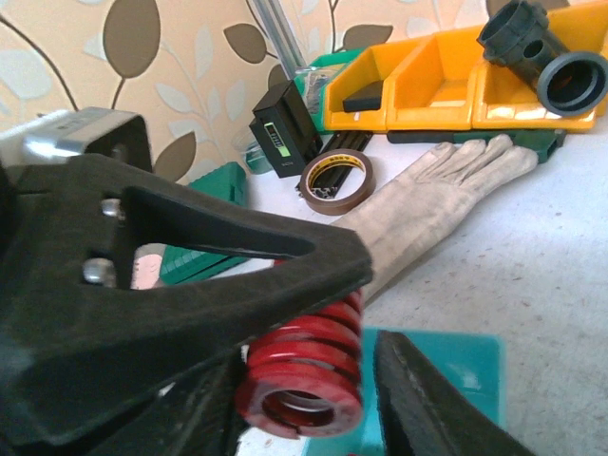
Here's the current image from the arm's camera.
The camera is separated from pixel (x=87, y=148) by 102 millimeters.
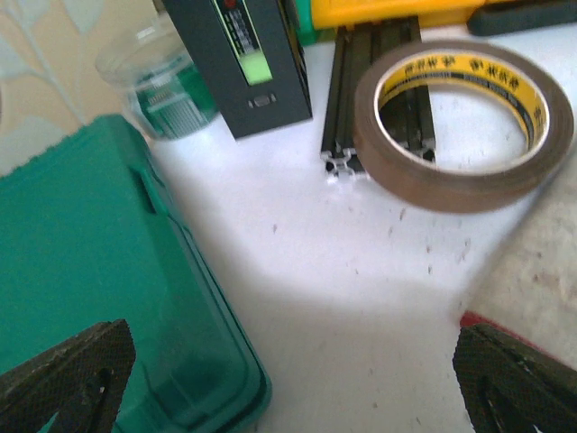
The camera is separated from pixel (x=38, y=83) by 282 millimeters.
